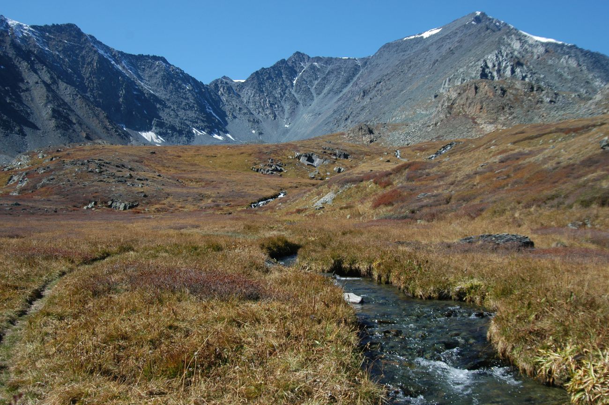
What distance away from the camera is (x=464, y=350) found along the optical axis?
8.67m

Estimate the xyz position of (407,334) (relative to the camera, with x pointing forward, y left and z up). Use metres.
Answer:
(9.66, -3.01, -3.86)

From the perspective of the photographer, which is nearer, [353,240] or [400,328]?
[400,328]

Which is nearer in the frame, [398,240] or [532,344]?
[532,344]

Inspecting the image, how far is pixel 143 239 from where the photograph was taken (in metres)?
22.5

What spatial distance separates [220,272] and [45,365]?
7.00 metres

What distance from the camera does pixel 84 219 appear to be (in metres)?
48.3

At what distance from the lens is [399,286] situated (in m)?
14.1

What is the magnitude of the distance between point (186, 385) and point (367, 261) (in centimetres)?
1256

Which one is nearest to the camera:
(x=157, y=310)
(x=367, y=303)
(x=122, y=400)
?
(x=122, y=400)

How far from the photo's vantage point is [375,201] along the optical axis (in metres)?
40.4

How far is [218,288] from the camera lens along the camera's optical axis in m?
10.3

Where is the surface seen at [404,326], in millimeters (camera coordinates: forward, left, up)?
(10242, -3094, -3836)

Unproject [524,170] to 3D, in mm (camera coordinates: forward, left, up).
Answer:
(33344, -22298, 3199)

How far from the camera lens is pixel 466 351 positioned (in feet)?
28.3

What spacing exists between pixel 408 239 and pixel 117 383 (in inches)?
776

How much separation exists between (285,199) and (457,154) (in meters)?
34.3

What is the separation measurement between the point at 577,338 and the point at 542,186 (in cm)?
2499

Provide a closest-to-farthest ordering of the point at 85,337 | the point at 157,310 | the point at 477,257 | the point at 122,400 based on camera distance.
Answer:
the point at 122,400, the point at 85,337, the point at 157,310, the point at 477,257

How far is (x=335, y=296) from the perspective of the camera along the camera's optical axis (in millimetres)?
10430

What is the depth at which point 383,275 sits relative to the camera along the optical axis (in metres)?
15.5

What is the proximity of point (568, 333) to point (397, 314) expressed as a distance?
15.9 feet

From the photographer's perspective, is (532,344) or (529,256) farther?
(529,256)
